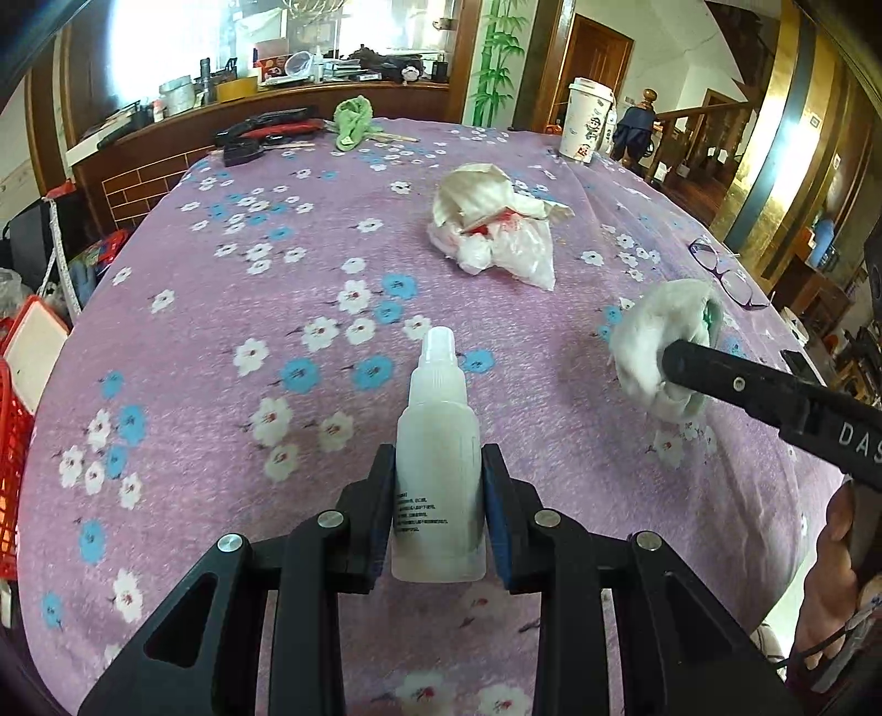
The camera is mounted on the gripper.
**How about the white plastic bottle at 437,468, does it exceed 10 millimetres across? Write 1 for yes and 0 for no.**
1

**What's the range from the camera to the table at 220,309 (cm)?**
Around 19.7 centimetres.

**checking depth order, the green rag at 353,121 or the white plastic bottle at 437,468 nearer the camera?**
The white plastic bottle is nearer.

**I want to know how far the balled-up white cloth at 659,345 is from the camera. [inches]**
About 4.9 inches from the camera.

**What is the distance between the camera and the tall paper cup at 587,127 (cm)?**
Depth: 48.3 centimetres.

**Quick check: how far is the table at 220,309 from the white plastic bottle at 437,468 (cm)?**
About 19.2 centimetres.

